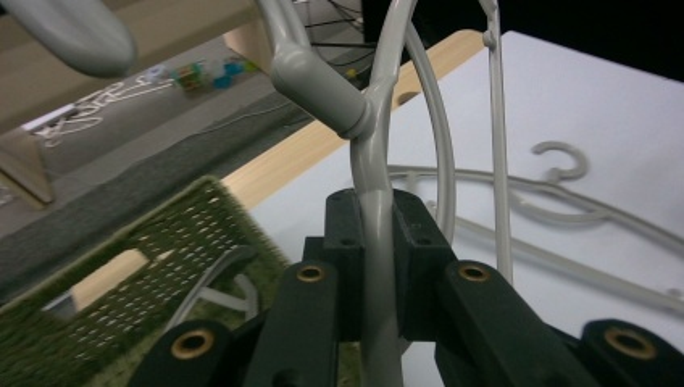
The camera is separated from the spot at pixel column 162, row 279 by 35.0 centimeters.
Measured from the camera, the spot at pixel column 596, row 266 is 34.9 centimeters away.
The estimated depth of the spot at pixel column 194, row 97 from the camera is 190.4 centimeters.
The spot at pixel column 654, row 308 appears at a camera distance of 31.9 centimeters.
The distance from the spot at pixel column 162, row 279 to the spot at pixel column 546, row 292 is 38.0 centimeters.
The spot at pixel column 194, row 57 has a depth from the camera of 213.0 centimeters.
